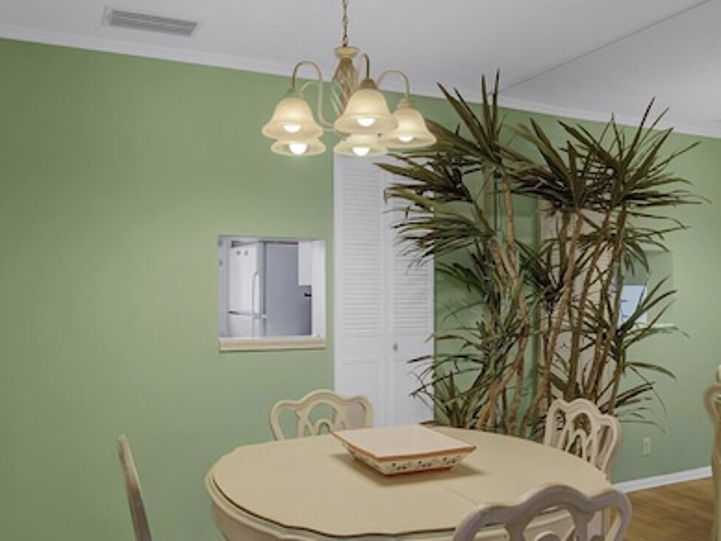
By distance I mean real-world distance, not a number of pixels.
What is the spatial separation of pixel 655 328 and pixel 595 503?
1893mm

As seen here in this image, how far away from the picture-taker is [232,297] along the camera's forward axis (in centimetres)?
514

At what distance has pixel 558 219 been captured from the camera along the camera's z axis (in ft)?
11.2

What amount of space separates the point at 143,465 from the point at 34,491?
1.60 feet

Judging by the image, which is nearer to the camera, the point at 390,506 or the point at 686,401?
the point at 390,506

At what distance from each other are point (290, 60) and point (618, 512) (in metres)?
2.52

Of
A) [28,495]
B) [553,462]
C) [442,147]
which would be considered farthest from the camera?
[442,147]

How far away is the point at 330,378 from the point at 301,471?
1.37 metres

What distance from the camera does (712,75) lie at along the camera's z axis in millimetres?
2772

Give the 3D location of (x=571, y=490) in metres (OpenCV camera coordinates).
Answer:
(0.44, 0.47, 1.37)

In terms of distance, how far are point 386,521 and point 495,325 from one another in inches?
73.8

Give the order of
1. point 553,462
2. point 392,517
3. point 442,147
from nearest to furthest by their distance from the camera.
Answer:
1. point 392,517
2. point 553,462
3. point 442,147

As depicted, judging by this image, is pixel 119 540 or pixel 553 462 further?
pixel 119 540

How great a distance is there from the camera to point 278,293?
14.8ft

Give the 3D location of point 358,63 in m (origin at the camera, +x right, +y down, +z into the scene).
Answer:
(-0.02, -1.06, 3.20)

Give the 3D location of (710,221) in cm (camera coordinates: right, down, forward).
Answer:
(140, -20, 270)

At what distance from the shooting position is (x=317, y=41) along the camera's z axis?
2940 millimetres

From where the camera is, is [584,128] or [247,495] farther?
[584,128]

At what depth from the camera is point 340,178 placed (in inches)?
131

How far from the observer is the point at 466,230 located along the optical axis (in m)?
3.20

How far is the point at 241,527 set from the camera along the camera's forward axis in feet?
5.18

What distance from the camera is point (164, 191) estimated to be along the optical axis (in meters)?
2.89

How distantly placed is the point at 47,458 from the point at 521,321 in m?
2.34
